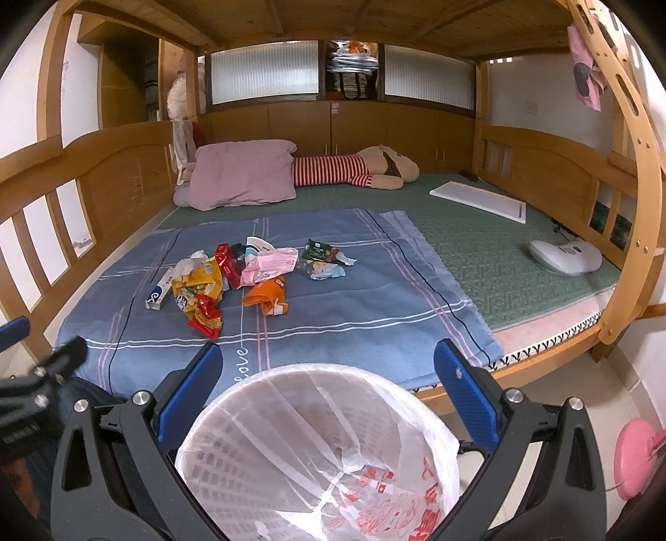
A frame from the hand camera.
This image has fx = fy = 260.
### Would a student be correct in claiming the camera is closer to the striped plush toy than to the orange packet at (x=267, y=296)?
[a] no [b] yes
[a]

### The white board at (x=479, y=200) lands on which side, left or right, if the image is flipped side-to-side?
[a] right [b] left
[b]

### If the goal is to get the white board at (x=479, y=200) farther from the photo's vertical midline, should I tap its left or right side?
[a] right [b] left
[b]

### If this photo were converted to a disparity image with closer points shown lighter, which would be lighter, the orange packet at (x=267, y=296) or the striped plush toy?
[a] the orange packet [b] the striped plush toy
[a]

